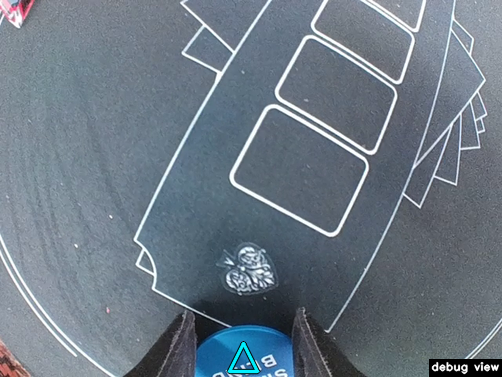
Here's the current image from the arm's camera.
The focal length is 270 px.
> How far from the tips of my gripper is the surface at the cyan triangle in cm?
1.3
